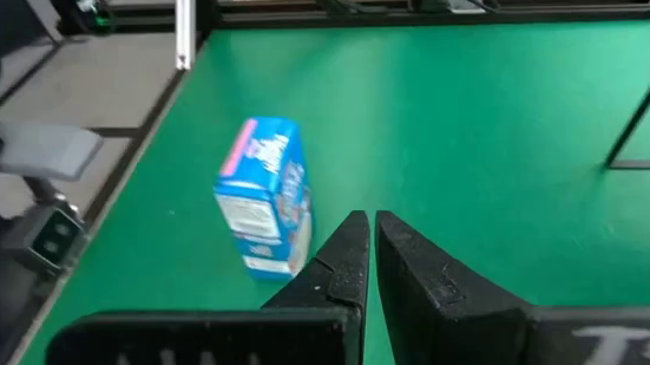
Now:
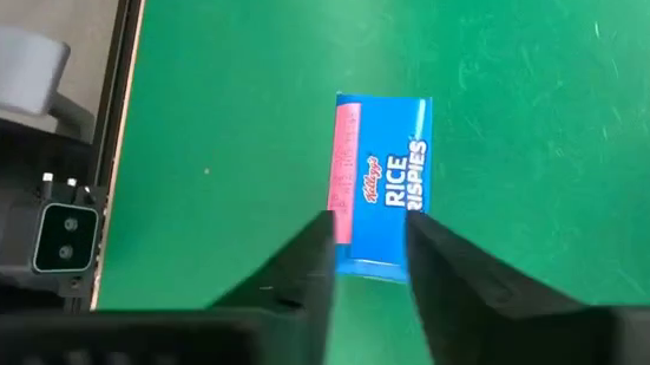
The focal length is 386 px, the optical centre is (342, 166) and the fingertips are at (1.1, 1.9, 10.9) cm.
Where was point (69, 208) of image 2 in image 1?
[66, 218]
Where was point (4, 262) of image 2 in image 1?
[8, 239]
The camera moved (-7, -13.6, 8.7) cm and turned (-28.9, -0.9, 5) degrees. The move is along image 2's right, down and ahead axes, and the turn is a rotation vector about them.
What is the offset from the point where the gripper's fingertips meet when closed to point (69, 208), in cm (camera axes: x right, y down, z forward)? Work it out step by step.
Match in image 1: (66, 218)
Lens distortion: small
Without the rotation = (66, 218) rotated by (28.9, 0.9, -5) degrees = (60, 43)
Shift in y = 43 - 208 = -165 px
Pixels from centre = 43 - 166 = -123 px
Depth = (focal length × move down - pixels from centre × move ahead) / shift = (386 × (-13.6) - (-123) × 8.7) / (-165) = (-5249.6 - (-1070.1)) / (-165) = -4179.5 / (-165) = 25.3 cm
Right of the camera ≈ -18.2 cm
Down from the camera ≈ 2.8 cm
Offset = (right, down, depth) - fingertips = (-18.2, 2.8, 25.3) - (1.1, 1.9, 10.9) = (-19.3, 0.9, 14.4) cm
Between the fingers? no
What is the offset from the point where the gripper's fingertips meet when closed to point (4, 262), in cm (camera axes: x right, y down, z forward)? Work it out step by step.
Match in image 1: (8, 239)
Lens distortion: small
Without the rotation = (8, 239) rotated by (28.9, 0.9, -5) degrees = (13, 70)
Shift in y = 70 - 262 = -192 px
Pixels from centre = 70 - 166 = -96 px
Depth = (focal length × move down - pixels from centre × move ahead) / shift = (386 × (-13.6) - (-96) × 8.7) / (-192) = (-5249.6 - (-835.2)) / (-192) = -4414.4 / (-192) = 23.0 cm
Right of the camera ≈ -20.5 cm
Down from the camera ≈ 5.8 cm
Offset = (right, down, depth) - fingertips = (-20.5, 5.8, 23.0) - (1.1, 1.9, 10.9) = (-21.6, 3.9, 12.1) cm
Between the fingers? no
